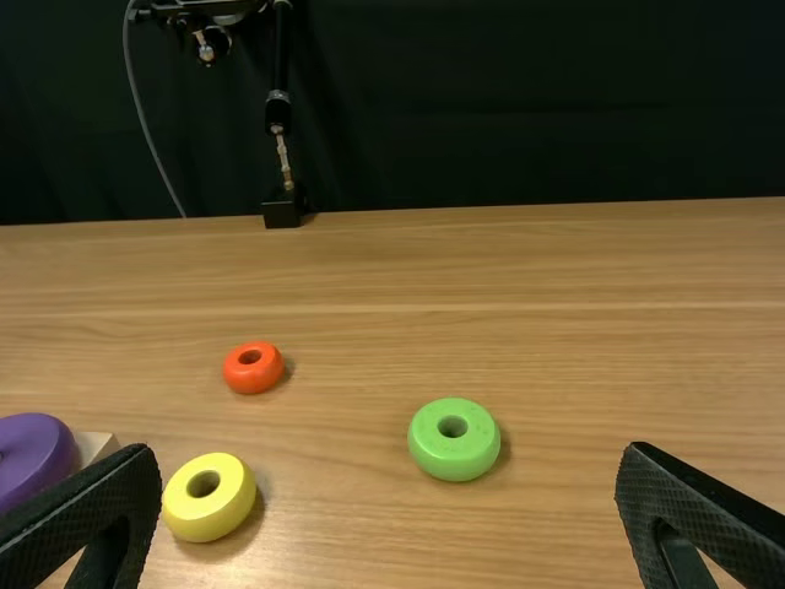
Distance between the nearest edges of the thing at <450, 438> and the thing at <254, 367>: 4.4 in
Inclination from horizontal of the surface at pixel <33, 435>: 2 degrees
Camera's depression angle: 31 degrees
